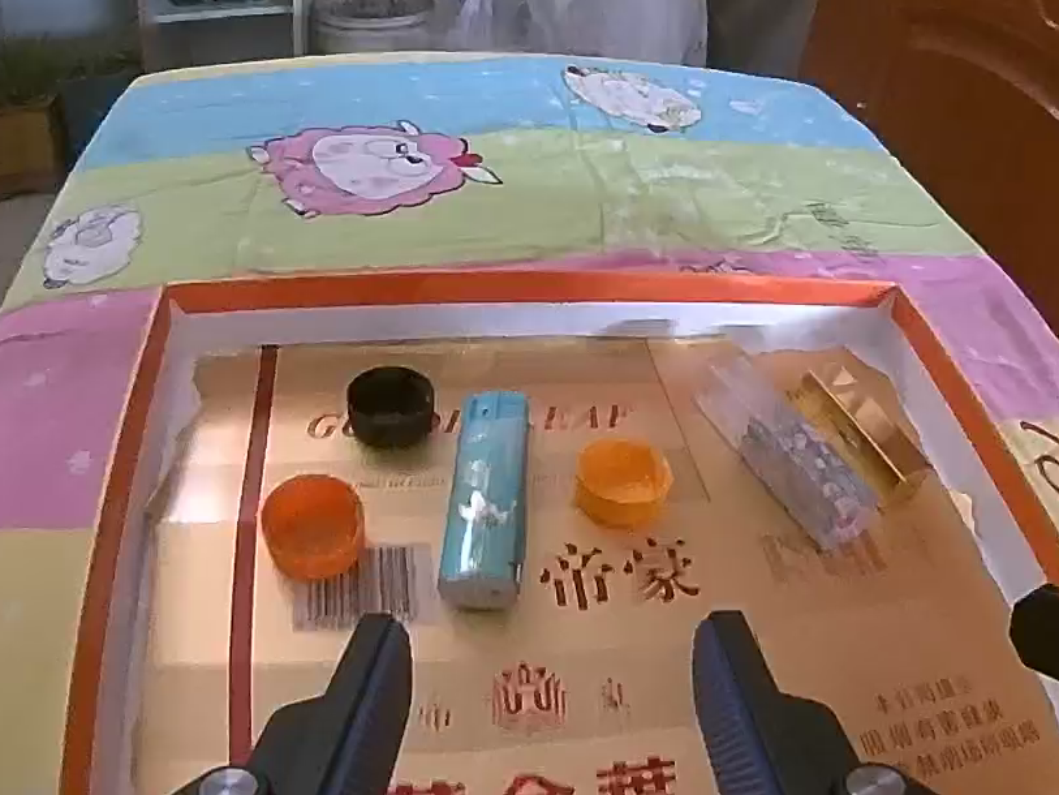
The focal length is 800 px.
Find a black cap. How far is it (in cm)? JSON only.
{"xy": [390, 407], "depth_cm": 26.8}
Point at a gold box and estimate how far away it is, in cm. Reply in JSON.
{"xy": [865, 428], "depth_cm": 27.8}
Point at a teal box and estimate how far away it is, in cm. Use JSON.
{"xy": [486, 499], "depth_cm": 23.4}
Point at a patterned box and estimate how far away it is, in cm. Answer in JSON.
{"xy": [790, 460], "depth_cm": 26.0}
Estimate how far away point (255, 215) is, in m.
0.358
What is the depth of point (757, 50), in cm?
143.1
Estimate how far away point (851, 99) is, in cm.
91.7
